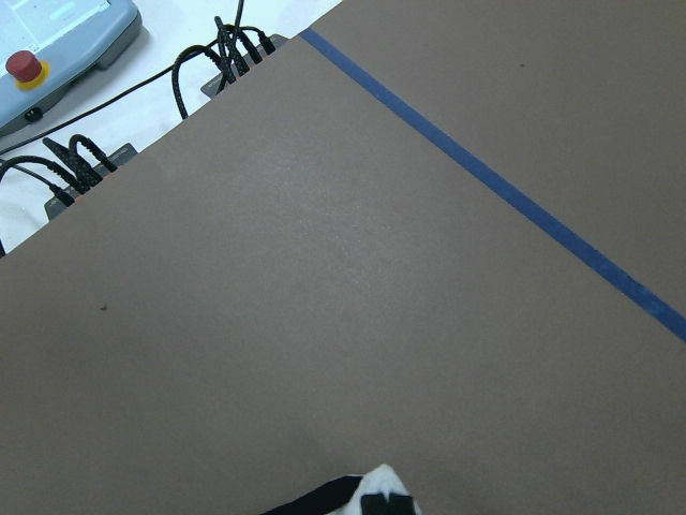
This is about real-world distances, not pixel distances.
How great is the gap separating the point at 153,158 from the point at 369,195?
151 mm

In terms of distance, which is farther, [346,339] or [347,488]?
[346,339]

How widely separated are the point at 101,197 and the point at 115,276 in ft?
0.201

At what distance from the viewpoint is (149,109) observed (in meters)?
0.485

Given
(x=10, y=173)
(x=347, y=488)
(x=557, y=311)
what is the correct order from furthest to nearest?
(x=10, y=173) → (x=557, y=311) → (x=347, y=488)

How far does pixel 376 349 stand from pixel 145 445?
0.420ft

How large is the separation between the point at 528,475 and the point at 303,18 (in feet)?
1.461

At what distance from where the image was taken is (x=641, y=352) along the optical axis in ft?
0.781

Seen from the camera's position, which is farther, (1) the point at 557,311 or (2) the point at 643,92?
(2) the point at 643,92

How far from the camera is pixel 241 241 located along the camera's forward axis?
11.66 inches

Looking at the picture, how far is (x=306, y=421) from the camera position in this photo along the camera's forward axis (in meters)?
0.246

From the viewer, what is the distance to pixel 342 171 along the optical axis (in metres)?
0.307

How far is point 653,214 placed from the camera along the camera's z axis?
0.266 m

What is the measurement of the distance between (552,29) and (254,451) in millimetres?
319

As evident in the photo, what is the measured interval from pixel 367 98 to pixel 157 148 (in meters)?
0.146

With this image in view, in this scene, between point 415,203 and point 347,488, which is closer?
point 347,488

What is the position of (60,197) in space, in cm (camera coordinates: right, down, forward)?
(-22.7, -4.6, 39.6)

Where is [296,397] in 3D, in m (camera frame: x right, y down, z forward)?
(-0.024, 0.072, 0.252)

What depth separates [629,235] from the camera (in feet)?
0.863

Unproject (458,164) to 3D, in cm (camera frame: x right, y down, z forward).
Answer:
(6.8, -5.5, 29.7)

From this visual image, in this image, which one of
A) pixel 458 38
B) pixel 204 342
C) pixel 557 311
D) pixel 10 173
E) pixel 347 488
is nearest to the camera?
pixel 347 488

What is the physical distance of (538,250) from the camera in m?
0.267

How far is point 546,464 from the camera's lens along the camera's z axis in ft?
0.736
